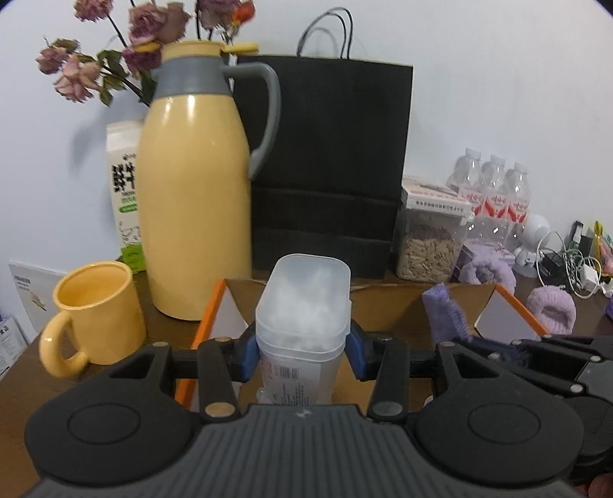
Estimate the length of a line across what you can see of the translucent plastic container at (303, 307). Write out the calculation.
True size ≈ 4.1 cm
Edge pixels: (256, 329), (349, 329)
Size in pixels = 349 - 256 = 93 px
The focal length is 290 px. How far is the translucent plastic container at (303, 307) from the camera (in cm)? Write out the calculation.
Distance = focal length · true size / size in pixels = 290 · 4.1 / 93 = 12.8 cm
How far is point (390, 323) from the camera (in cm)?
30.9
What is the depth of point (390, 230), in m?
0.410
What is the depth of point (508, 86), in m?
0.386
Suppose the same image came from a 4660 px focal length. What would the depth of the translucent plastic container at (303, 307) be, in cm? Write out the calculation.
Distance = focal length · true size / size in pixels = 4660 · 4.1 / 93 = 205.4 cm
